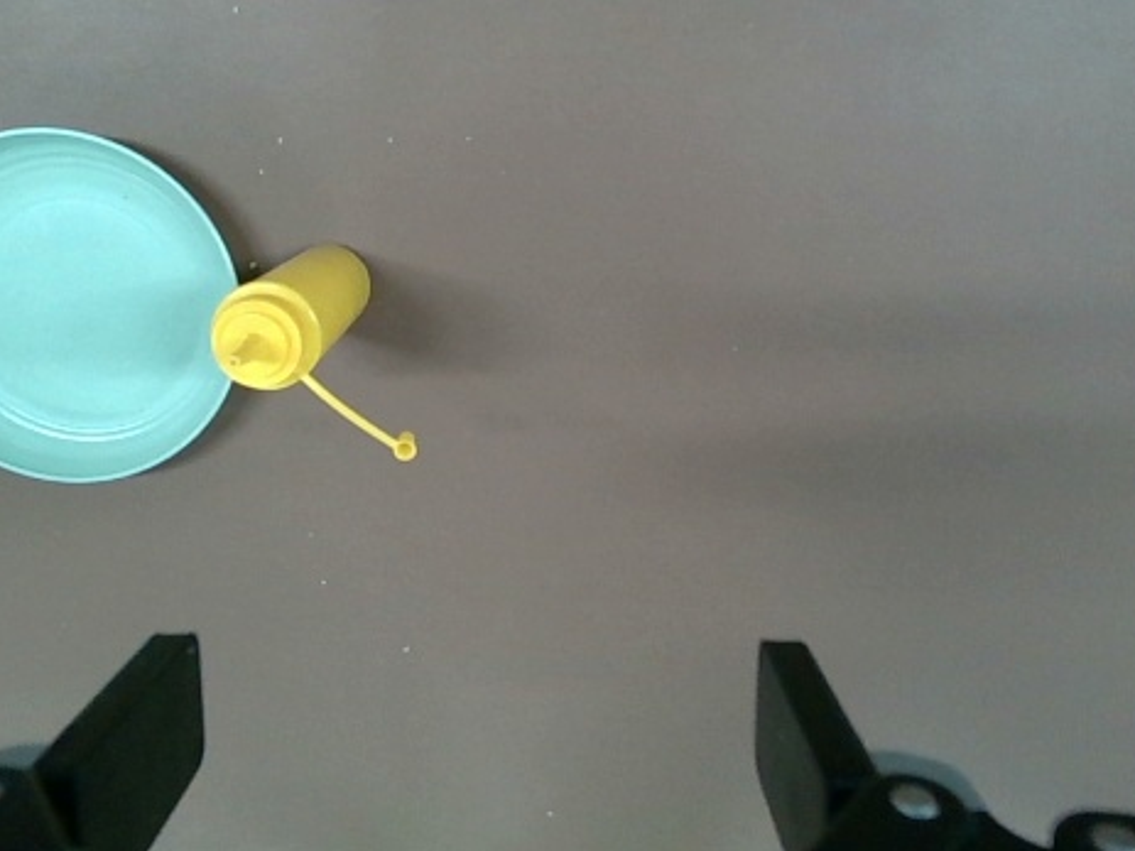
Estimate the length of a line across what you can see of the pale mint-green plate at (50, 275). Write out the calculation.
Physical span ≈ 19.6 cm
Edges: (45, 475), (62, 130)
Span in pixels = √((62 - 45)² + (475 - 130)²) = 345 px
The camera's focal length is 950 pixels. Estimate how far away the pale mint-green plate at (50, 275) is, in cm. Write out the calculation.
Depth = focal length · physical span / span in pixels = 950 · 19.6 / 345 = 54.0 cm
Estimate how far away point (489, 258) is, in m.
0.538
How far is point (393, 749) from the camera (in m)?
0.608
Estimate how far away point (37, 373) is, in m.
0.544
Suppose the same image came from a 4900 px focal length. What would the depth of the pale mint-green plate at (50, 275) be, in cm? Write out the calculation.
Depth = focal length · physical span / span in pixels = 4900 · 19.6 / 345 = 278.4 cm
